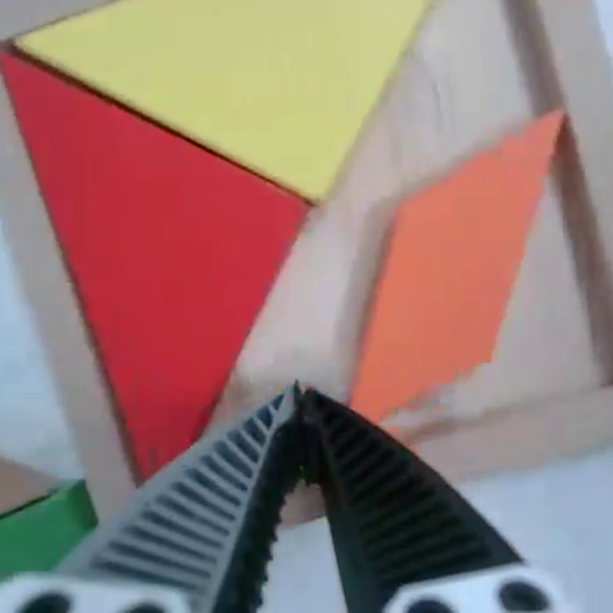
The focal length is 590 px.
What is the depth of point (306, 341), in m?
0.122
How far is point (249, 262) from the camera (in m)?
0.116
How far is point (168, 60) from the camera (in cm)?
11.5
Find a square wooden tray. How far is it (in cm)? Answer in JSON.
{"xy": [588, 372], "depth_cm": 11.8}
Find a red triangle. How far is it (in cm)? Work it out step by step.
Position in the image: (175, 238)
Opposite edges: (68, 265), (283, 191)
Size in the image = √((283 - 68)² + (265 - 191)²) = 227 px
Actual size ≈ 4.7 cm
Depth = focal length · actual size / size in the image = 590 · 4.7 / 227 = 12.2 cm
